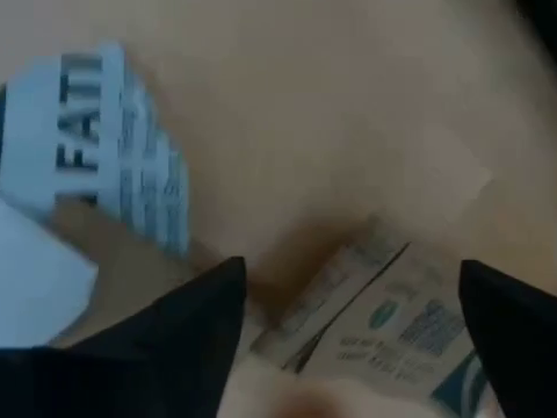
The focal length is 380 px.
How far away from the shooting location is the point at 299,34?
11.9cm

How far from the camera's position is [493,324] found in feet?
0.268

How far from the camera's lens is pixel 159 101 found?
119 millimetres

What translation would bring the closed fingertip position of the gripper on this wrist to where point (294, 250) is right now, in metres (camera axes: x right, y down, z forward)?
(-0.015, -0.004, 0.031)

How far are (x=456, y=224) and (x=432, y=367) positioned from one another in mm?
67

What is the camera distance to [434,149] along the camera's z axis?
0.443 feet

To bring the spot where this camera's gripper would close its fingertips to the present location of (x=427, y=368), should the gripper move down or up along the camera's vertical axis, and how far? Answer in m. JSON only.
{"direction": "down", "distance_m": 0.053}

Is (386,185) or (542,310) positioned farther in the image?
(386,185)

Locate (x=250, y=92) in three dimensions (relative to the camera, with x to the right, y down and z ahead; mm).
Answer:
(-9, -37, 122)

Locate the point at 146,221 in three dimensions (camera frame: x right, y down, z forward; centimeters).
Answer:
(-4.0, 0.4, 12.0)

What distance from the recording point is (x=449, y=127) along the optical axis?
0.134m

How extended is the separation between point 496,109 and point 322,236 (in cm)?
8.2

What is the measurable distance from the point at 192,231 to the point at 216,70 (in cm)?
5.3

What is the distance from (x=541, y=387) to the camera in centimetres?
6.6

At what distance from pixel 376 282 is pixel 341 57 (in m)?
0.085

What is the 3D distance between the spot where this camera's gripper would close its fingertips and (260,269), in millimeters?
41

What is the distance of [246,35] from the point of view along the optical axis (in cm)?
11.7

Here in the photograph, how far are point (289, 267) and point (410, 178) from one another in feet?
0.185

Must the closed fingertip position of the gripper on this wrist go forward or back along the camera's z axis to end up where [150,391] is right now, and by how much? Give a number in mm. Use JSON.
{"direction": "back", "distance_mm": 48}

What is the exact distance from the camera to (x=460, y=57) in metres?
0.127

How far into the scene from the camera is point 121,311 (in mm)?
120

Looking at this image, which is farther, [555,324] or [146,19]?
[146,19]

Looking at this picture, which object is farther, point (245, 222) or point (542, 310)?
point (245, 222)

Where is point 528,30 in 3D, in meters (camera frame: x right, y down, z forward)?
(0.091, -0.065, 0.128)

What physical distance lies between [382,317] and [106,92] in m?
0.128
